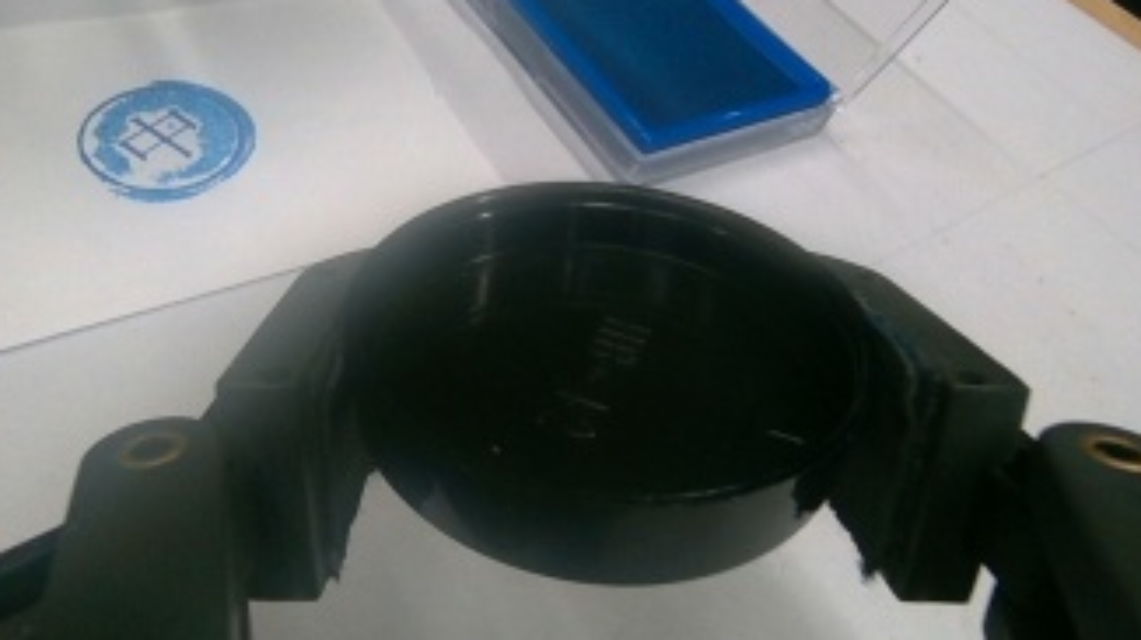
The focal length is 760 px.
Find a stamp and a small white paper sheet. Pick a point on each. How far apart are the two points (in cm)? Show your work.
Stamp: pixel (166, 138), depth ≈ 19.6 cm
Small white paper sheet: pixel (89, 169), depth ≈ 18.5 cm
Offset across the image ≈ 1.7 cm
Depth offset = 19.6 - 18.5 = 1.1 cm
Total distance = sqrt(offset across the image^2 + depth offset^2) = sqrt(1.7^2 + 1.1^2) = 2.0 cm
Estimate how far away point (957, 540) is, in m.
0.066
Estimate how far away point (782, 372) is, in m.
0.082
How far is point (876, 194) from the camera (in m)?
0.248
